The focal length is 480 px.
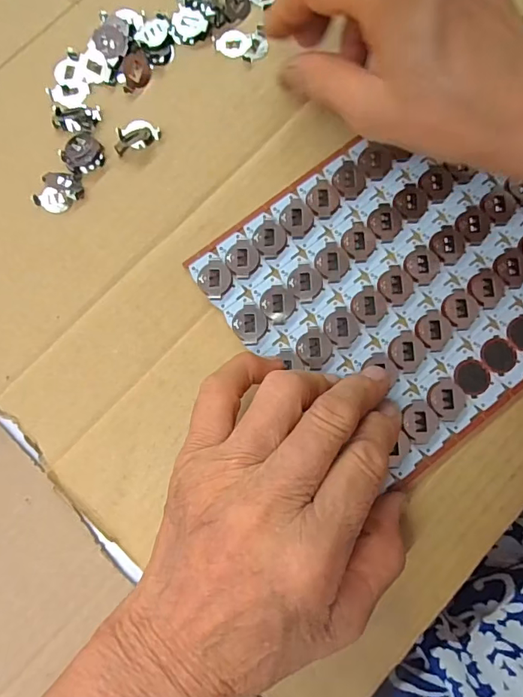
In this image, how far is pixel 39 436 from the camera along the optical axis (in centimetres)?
23.9

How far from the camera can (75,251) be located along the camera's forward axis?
0.25 meters

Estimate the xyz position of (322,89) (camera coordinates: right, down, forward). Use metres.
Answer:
(0.029, -0.123, 0.225)

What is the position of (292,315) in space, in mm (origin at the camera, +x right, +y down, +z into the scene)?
(16, -17, 246)

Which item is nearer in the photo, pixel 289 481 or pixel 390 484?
pixel 289 481

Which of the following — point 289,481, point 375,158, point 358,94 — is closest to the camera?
point 289,481

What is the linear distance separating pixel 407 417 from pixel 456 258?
8.8cm

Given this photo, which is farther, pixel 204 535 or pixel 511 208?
pixel 511 208

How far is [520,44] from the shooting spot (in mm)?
180

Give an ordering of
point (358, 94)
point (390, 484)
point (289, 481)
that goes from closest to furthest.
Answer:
point (289, 481), point (358, 94), point (390, 484)

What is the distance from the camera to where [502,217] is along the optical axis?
25.4 centimetres

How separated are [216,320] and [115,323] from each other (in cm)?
5.2

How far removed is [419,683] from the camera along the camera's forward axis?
0.23 m

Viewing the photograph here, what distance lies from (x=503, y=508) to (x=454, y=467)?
31 mm

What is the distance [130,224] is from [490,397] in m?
0.21

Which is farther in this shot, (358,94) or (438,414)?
(438,414)

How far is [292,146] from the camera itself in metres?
0.26

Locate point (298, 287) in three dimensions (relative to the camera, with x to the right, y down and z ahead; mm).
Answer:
(19, -32, 246)

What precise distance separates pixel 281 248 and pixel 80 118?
13.6 centimetres

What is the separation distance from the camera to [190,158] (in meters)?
0.26

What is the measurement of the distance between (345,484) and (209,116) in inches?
8.32

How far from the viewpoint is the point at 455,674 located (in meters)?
0.22

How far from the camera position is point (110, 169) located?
262 mm
